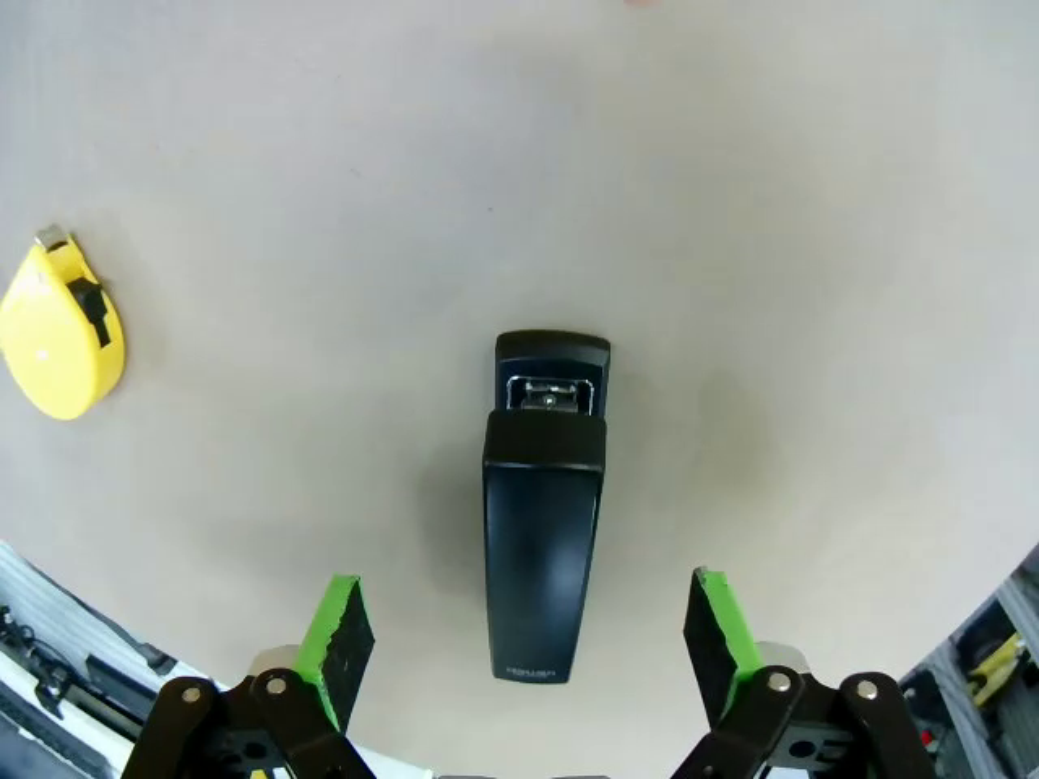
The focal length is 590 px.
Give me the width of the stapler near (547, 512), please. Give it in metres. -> 0.026 m.
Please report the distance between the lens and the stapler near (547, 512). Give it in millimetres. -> 131 mm.
